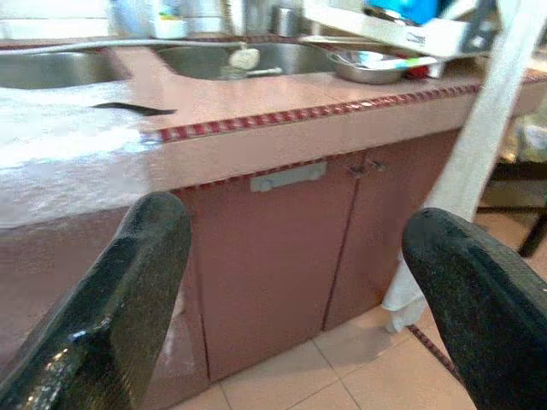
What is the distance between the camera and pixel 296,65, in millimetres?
926 mm, roughly.

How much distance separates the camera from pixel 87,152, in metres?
It's roughly 0.342 m from the lens.

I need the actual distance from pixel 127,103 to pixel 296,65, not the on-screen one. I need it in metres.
It's about 0.617 m.

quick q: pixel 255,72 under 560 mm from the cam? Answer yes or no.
no

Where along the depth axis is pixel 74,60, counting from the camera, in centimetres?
70.2 cm from the camera.

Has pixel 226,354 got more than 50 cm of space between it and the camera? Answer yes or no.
yes

